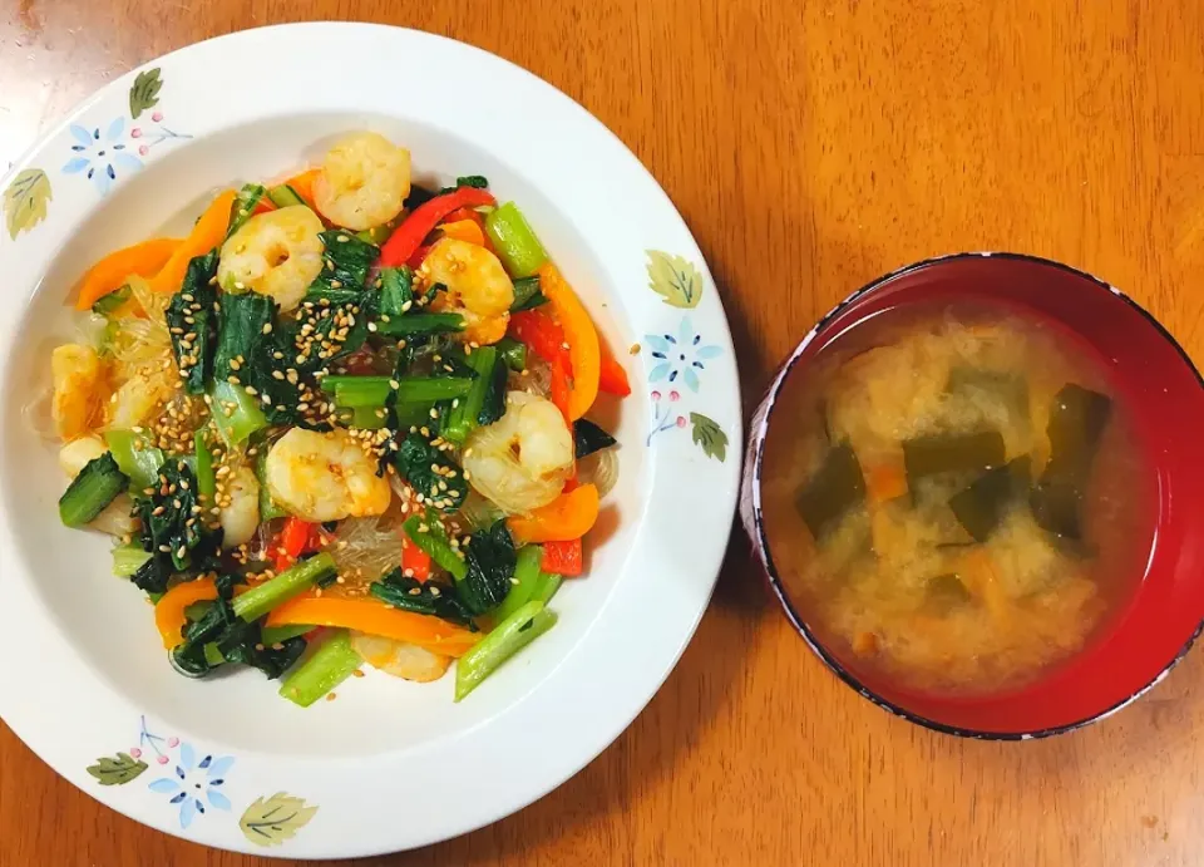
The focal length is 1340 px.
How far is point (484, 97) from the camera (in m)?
0.379
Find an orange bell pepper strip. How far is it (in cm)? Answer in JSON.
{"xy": [375, 622], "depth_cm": 38.7}
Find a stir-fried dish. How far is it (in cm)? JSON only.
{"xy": [341, 424], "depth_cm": 39.2}
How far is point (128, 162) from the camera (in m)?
0.382
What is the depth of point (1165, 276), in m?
0.410
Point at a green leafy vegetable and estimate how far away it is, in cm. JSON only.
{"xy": [195, 323], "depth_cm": 39.1}
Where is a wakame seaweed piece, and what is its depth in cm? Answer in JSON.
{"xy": [1069, 459], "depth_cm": 34.0}
